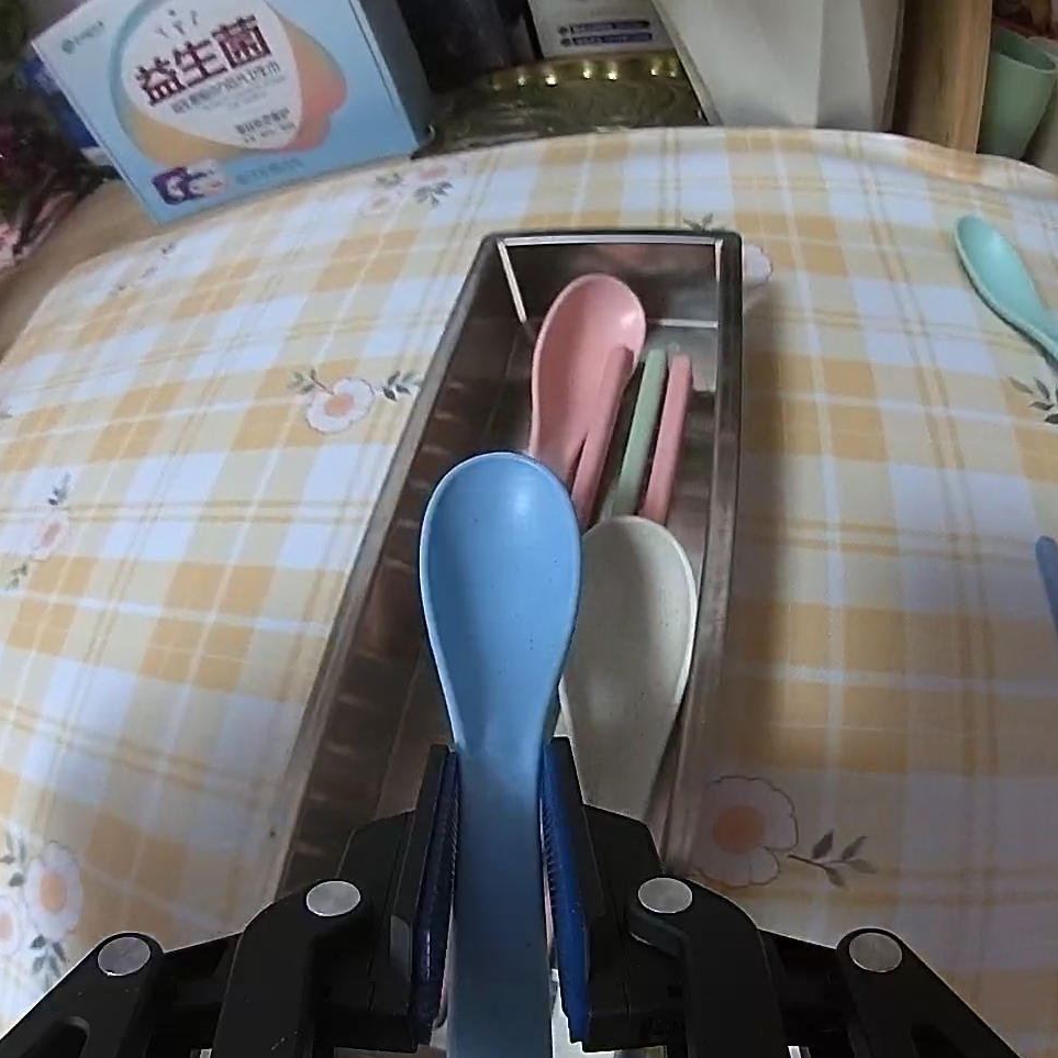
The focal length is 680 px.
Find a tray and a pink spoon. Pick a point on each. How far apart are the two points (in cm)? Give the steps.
Tray: at (370, 727), depth ≈ 18.0 cm
Pink spoon: at (596, 315), depth ≈ 22.9 cm
Offset across the image ≈ 15.5 cm
Depth offset = 22.9 − 18.0 = 4.9 cm
Total distance = √(offset across the image² + depth offset²) = √(15.5² + 4.9²) = 16.3 cm
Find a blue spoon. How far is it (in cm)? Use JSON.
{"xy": [498, 529], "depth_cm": 15.4}
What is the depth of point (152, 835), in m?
0.20
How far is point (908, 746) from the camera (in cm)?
15.9
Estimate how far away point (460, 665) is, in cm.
13.9
